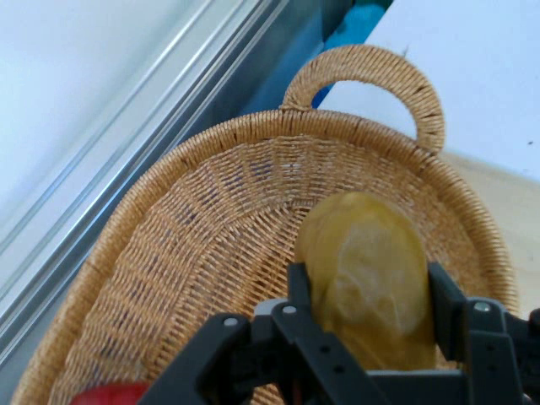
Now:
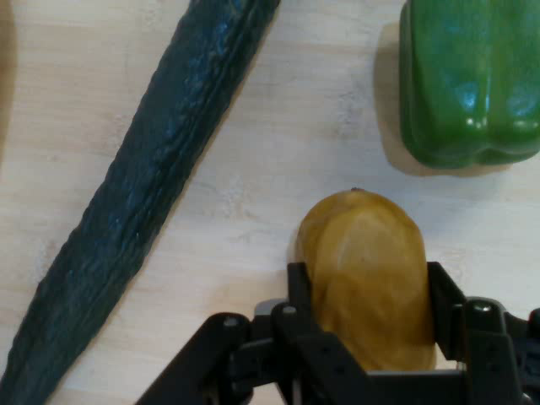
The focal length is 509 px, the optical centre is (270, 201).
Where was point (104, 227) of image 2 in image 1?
out of view
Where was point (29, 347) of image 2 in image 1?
out of view
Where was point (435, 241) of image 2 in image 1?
out of view
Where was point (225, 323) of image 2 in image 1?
on the gripper
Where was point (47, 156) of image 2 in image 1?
out of view
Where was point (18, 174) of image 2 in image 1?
out of view
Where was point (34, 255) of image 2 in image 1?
out of view
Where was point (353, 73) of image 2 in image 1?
out of view
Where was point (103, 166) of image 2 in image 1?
out of view
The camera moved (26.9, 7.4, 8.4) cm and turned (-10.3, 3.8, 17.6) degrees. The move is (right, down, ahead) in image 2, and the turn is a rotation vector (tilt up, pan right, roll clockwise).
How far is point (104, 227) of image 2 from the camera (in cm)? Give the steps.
Same point in image 1: out of view, so can't triangulate
Depth ≈ 24.0 cm
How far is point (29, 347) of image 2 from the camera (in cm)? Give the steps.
Same point in image 1: out of view, so can't triangulate
Depth ≈ 23.7 cm
